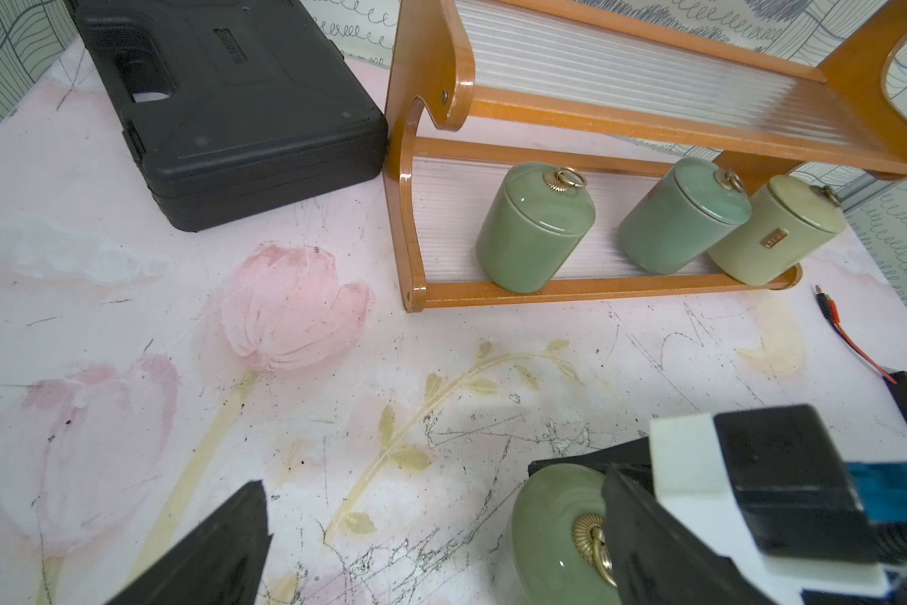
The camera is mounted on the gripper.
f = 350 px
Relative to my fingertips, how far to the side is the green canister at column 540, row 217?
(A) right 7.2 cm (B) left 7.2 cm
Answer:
(A)
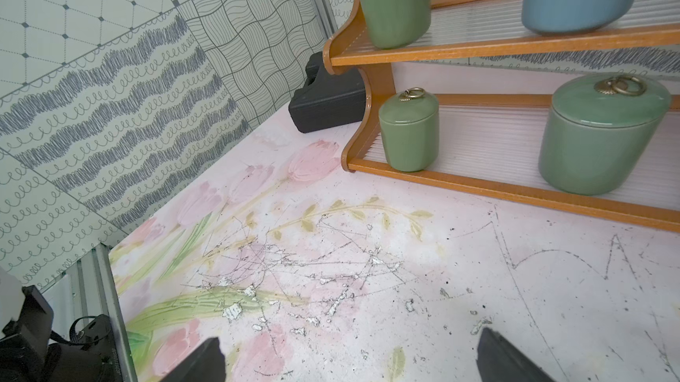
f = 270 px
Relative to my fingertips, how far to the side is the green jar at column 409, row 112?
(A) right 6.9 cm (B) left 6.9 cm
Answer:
(A)
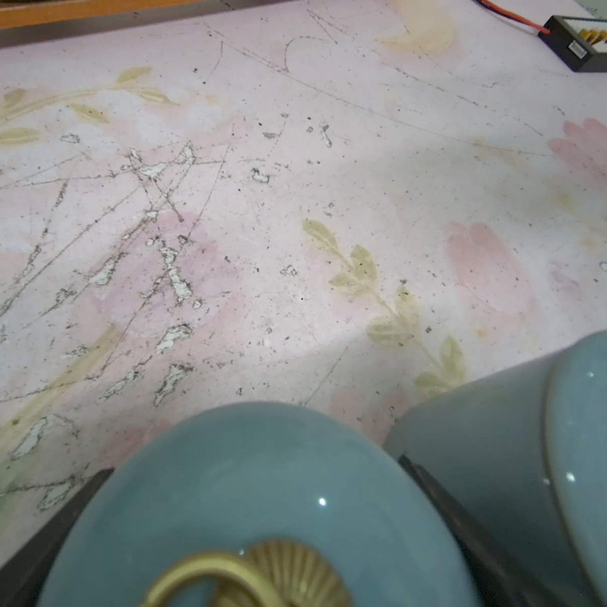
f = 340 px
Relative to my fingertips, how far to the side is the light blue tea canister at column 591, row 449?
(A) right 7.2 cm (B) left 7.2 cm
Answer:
(A)
